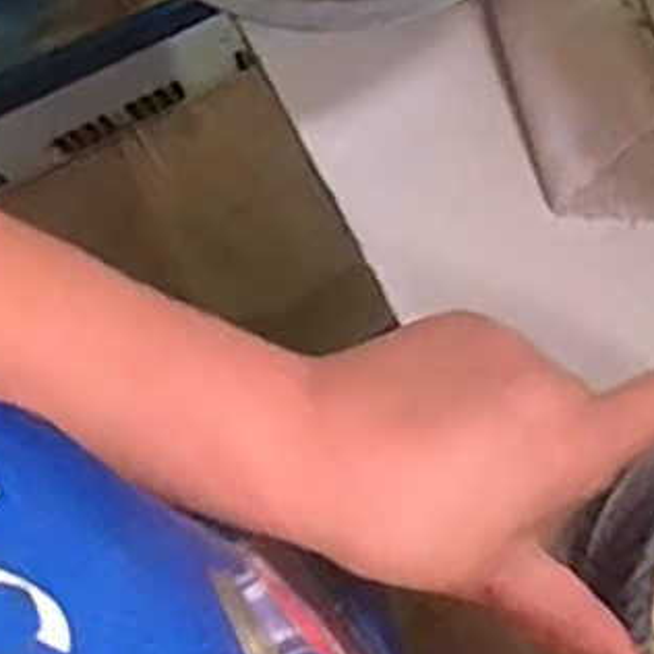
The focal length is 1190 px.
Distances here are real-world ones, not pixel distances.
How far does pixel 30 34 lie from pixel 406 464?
2.496 ft

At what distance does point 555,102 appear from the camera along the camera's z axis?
1.805ft

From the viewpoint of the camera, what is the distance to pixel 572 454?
0.367 meters

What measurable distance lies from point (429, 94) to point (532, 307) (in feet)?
0.368

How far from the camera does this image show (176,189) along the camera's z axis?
1.476 metres

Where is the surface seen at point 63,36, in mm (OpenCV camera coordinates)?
(-232, -256, 1045)

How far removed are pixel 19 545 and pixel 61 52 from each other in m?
0.923

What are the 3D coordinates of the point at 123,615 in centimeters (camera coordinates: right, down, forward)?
(-3.6, 5.0, 22.4)

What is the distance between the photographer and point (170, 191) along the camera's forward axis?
1.474 meters

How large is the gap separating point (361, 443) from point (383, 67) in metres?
0.253

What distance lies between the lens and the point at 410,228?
56.0 cm

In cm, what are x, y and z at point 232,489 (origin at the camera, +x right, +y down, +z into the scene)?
(-2.7, 4.6, 35.7)

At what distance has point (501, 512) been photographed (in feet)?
1.210

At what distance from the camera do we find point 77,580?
223 mm

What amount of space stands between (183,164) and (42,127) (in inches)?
9.51

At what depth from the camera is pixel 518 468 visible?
14.40 inches

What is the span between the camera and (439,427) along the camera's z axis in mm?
364
